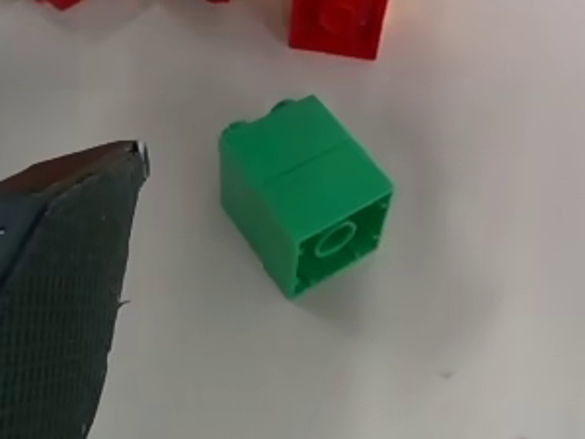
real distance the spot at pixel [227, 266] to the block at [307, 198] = 0.04 metres
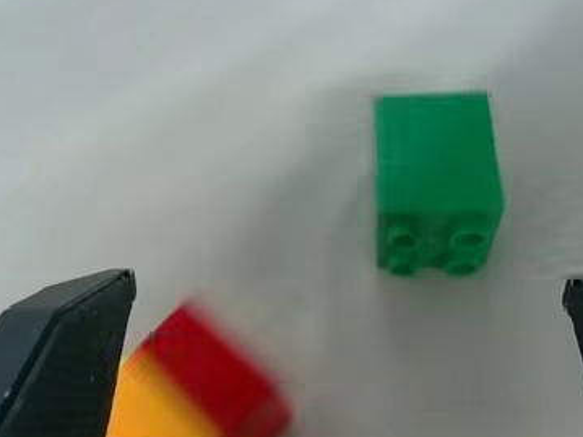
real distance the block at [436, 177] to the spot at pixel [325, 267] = 0.05 metres
